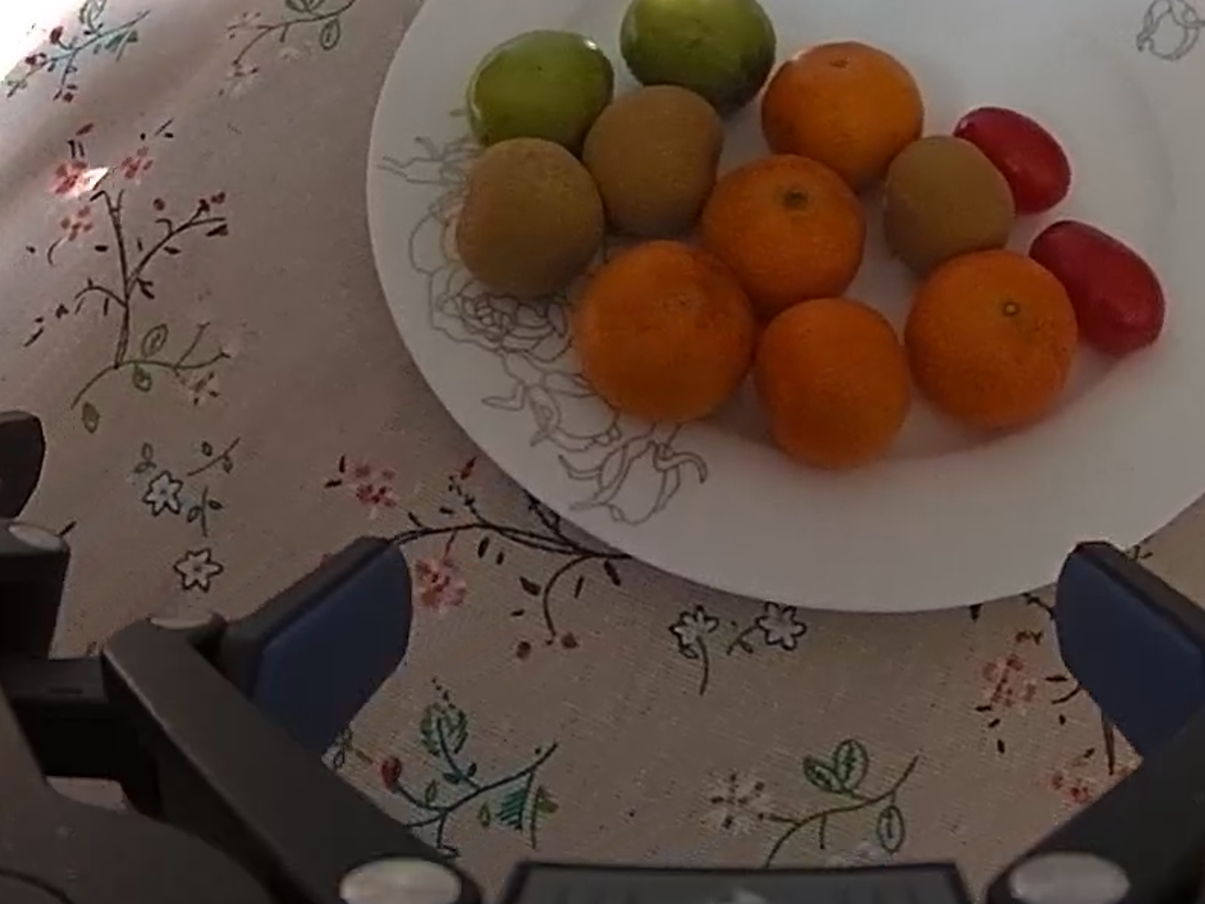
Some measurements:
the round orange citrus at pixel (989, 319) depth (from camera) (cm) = 19.7
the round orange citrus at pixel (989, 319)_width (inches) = 1.2
